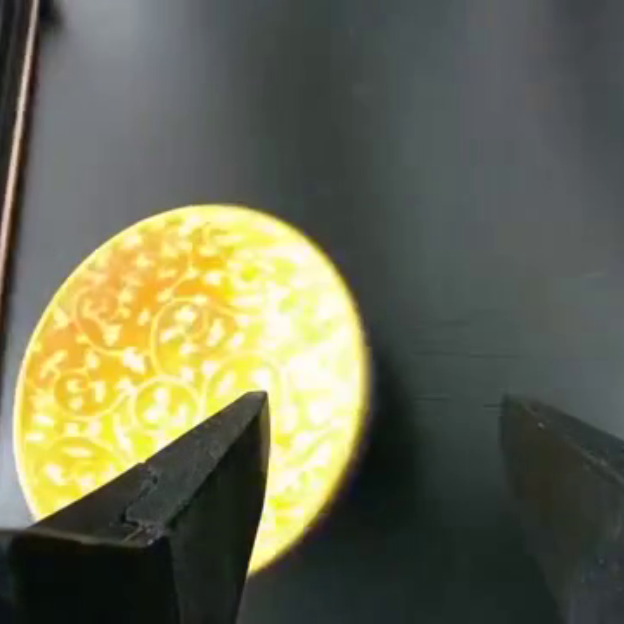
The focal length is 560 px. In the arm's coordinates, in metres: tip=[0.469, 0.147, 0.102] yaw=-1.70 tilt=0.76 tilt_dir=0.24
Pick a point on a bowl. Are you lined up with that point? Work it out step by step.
Bowl: at (184, 364)
Spot straight below the gripper: (455, 461)
Gap right in the image: about -0.101 m
Gap up in the image: about 0.039 m
Image right, in the arm's axes = (cos(yaw), sin(yaw)) = (cos(-1.70), sin(-1.70)) = (-0.129, -0.992)
Image up, in the arm's axes = (-sin(yaw), cos(yaw)) = (0.992, -0.129)
Move = gap right * image right + gap up * image up = -0.101 * (-0.129, -0.992) + 0.039 * (0.992, -0.129) = (0.052, 0.095) m
Goal = tip + move = (0.469, 0.147) + (0.052, 0.095) = (0.521, 0.242) m
Distance to move = sqrt(0.052^2 + 0.095^2) = 0.108 m
Lined up (within 0.02 m)? 0.108 >= 0.02, so no
